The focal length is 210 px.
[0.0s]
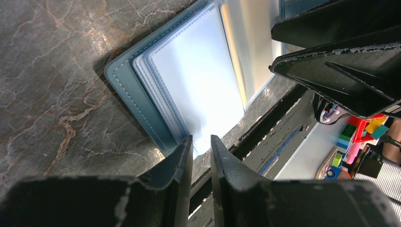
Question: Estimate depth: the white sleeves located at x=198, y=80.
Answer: 0.132 m

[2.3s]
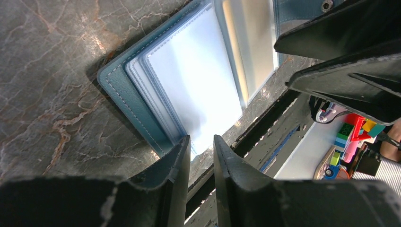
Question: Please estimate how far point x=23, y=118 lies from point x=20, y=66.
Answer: 0.021 m

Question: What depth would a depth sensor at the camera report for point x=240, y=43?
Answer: 0.151 m

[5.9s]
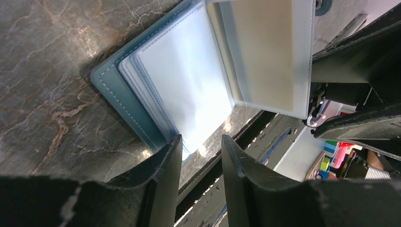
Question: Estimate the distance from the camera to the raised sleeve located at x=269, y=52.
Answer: 0.127 m

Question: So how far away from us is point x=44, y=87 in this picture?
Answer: 0.087 m

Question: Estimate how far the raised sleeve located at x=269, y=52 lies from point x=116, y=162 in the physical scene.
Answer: 0.117 m

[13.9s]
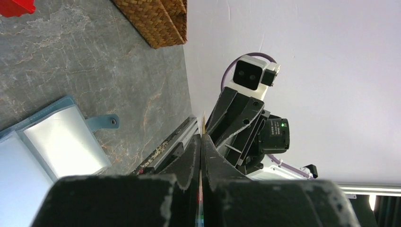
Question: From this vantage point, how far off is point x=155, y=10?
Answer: 0.360 m

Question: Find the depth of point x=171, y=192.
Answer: 0.033 m

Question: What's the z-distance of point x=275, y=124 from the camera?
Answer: 0.357 m

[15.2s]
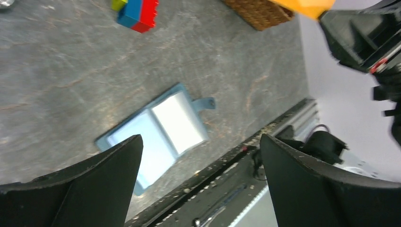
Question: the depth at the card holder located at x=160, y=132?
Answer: 0.309 m

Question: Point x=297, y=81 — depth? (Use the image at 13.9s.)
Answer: 0.690 m

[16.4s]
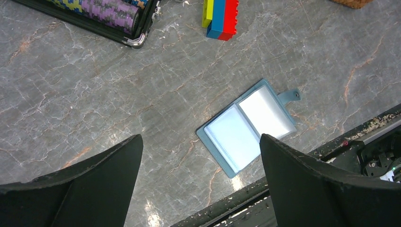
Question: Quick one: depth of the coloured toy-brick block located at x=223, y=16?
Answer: 0.321 m

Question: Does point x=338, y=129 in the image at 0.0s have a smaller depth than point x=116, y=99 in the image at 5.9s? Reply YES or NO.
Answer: NO

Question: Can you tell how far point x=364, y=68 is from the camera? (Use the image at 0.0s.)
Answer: 0.134 m

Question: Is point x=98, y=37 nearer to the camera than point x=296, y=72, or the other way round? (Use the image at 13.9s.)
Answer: Point x=98, y=37

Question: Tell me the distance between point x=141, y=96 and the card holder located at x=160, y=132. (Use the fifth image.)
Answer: 0.060 m

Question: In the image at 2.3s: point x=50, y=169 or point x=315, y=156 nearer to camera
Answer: Point x=50, y=169

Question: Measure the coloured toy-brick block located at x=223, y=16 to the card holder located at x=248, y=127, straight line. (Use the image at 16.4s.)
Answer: 0.184 m

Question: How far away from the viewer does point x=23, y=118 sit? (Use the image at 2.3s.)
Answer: 0.084 m

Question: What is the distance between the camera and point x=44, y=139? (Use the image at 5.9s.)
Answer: 0.094 m

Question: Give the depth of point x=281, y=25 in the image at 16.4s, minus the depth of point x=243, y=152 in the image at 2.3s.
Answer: 0.140 m

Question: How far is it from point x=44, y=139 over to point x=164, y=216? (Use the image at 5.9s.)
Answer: 0.066 m

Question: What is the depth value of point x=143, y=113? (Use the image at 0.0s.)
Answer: 0.117 m

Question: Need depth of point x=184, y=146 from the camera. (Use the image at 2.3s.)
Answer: 0.116 m

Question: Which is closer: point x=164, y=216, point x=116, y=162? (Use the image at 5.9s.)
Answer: Point x=164, y=216

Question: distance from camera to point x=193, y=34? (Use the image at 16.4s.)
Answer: 0.341 m

